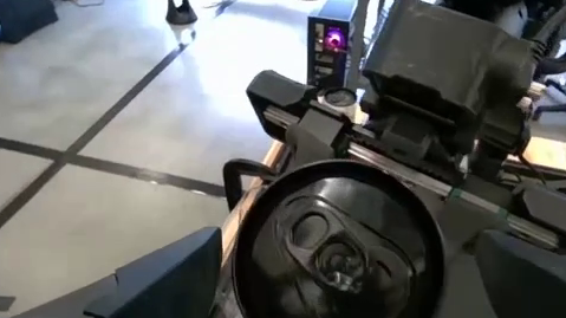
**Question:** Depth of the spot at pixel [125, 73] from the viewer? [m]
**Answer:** Approximately 2.67 m

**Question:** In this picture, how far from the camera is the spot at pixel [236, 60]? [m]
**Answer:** Approximately 2.80 m

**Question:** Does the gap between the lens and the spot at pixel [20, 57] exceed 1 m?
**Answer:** Yes

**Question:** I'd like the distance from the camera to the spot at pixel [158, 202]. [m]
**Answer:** Approximately 1.79 m

